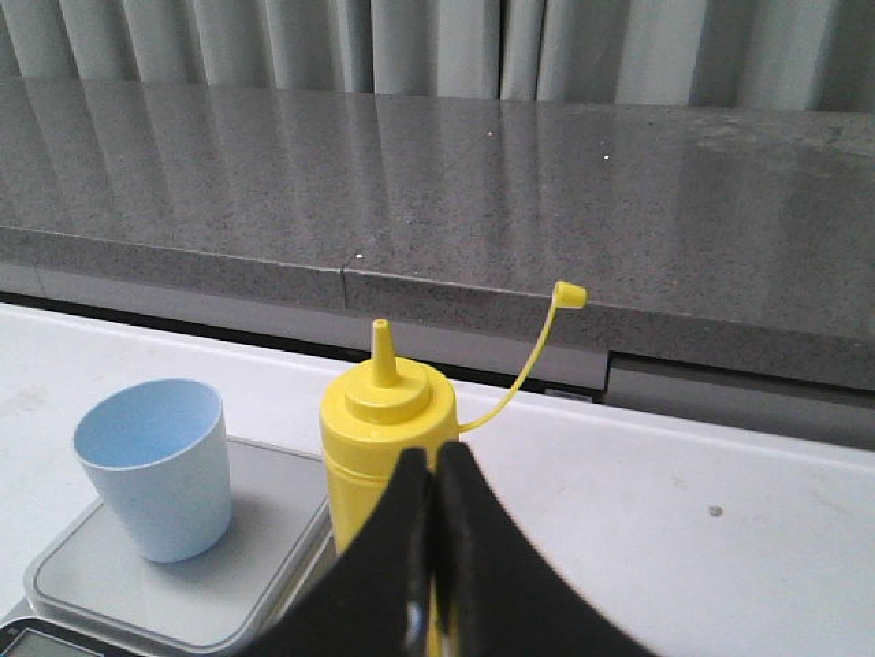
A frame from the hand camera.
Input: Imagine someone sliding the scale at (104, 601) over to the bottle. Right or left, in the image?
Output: right
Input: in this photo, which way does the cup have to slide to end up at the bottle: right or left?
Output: right
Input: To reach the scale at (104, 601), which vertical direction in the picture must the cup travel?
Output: down
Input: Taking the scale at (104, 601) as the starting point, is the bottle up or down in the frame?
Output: up
